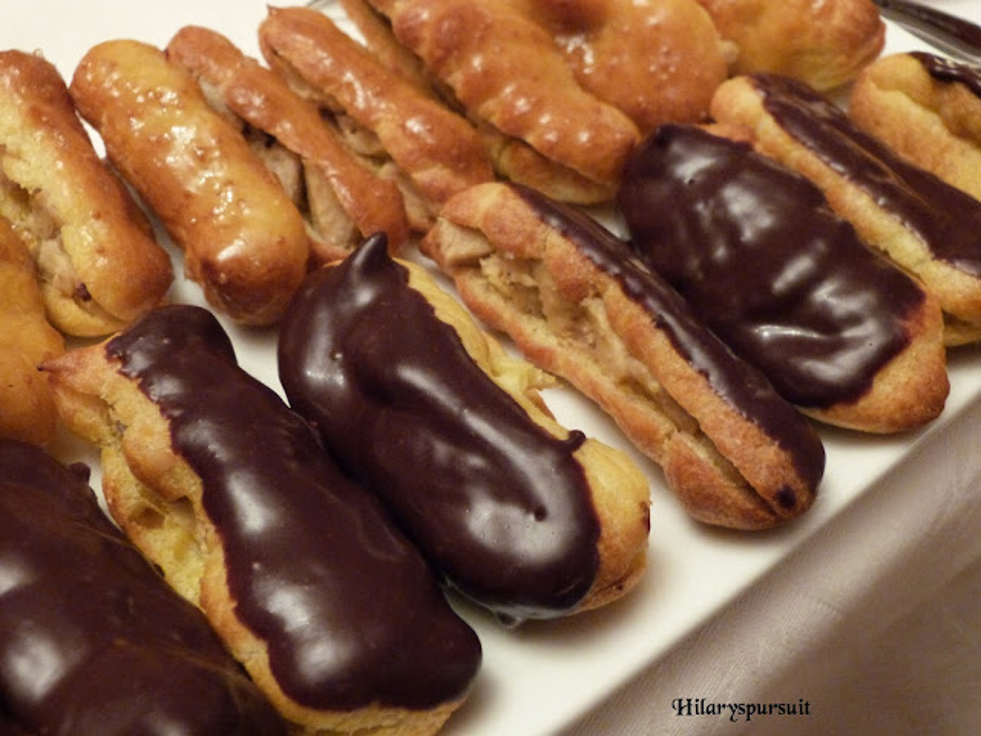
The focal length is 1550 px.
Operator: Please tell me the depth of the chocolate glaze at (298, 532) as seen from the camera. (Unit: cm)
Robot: 29.8 centimeters.
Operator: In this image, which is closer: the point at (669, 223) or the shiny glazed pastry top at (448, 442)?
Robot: The shiny glazed pastry top at (448, 442).
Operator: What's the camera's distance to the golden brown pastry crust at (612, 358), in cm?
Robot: 34.8 centimeters.
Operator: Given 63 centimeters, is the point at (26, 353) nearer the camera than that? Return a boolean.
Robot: True
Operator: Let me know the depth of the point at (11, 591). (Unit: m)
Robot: 0.281 meters.
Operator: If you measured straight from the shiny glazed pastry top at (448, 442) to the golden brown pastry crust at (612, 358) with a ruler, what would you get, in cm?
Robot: 5.3 centimeters.
